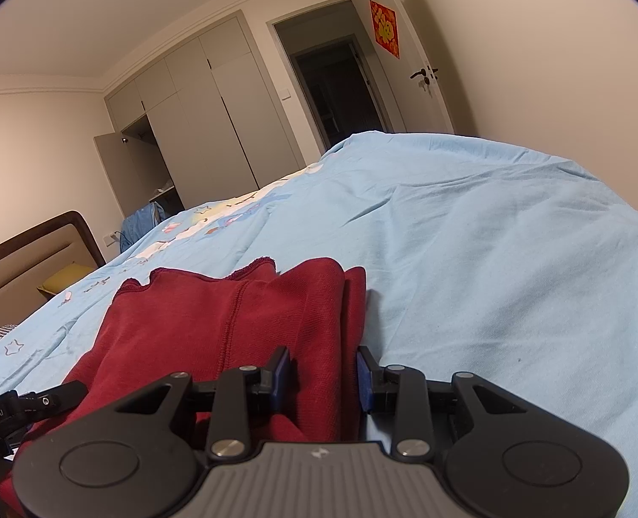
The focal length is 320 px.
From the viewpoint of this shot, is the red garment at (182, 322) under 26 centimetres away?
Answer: Yes
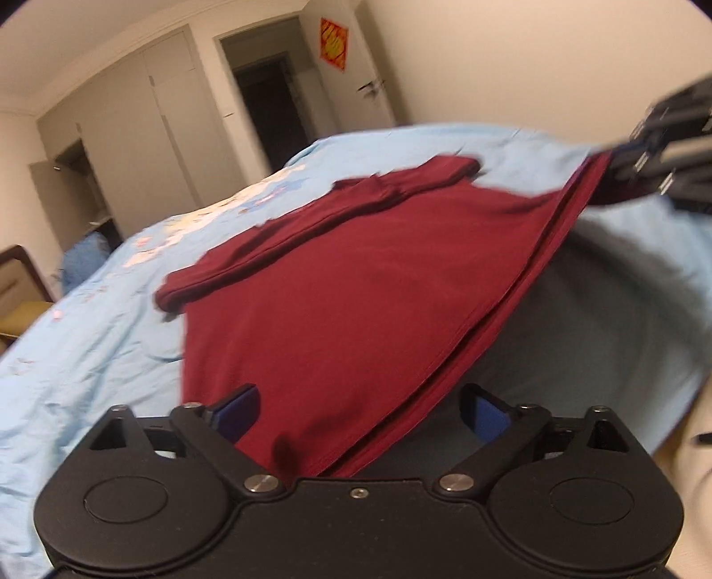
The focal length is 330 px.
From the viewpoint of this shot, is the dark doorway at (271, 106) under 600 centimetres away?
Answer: Yes
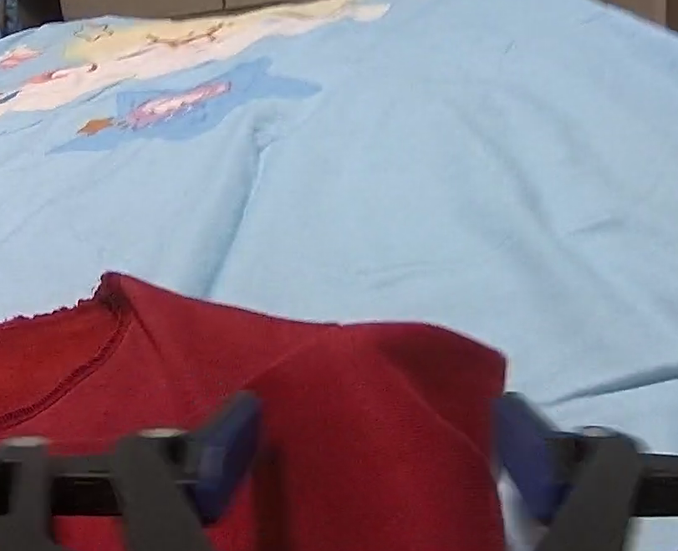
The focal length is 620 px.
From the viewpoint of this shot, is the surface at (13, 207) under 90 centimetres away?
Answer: Yes
